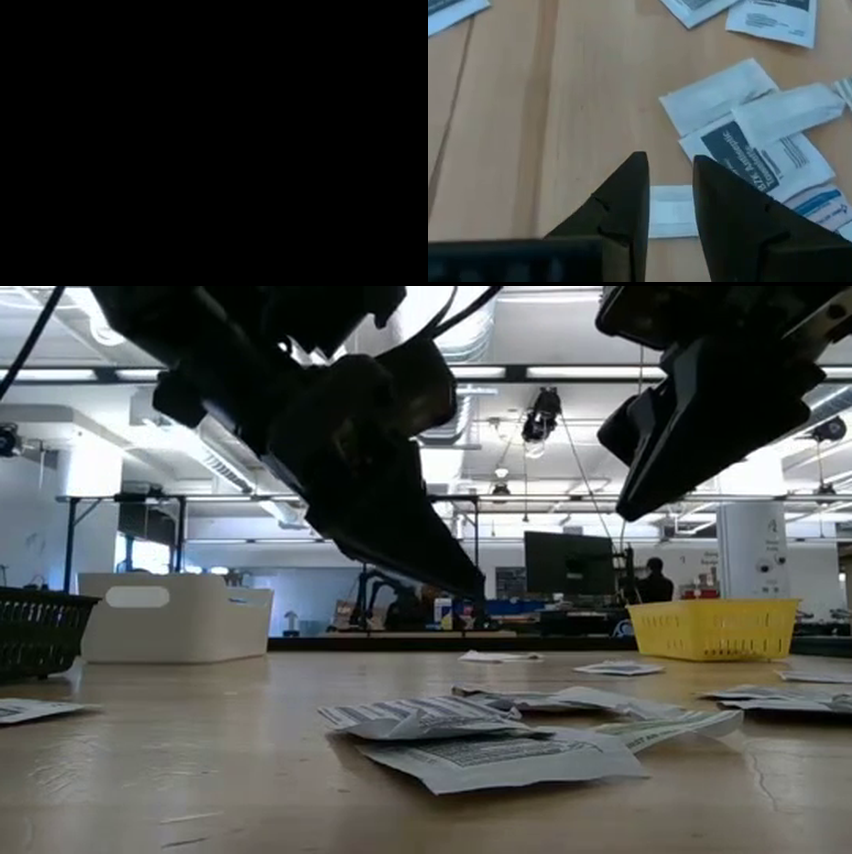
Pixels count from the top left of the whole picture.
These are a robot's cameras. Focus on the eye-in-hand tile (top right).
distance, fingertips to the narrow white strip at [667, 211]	50 millimeters
